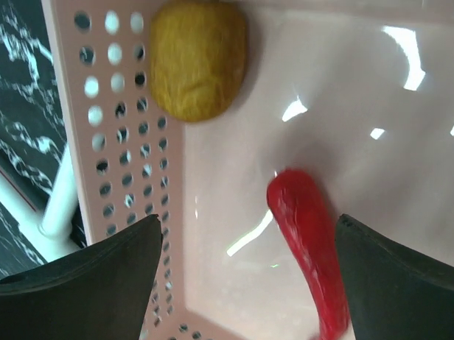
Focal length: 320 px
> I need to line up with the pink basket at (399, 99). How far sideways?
Right: 75 millimetres
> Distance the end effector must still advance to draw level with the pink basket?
Approx. 47 millimetres
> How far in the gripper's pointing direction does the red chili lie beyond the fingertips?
Approx. 22 millimetres
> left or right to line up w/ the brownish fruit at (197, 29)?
Left
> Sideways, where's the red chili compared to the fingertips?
Right: 26 millimetres
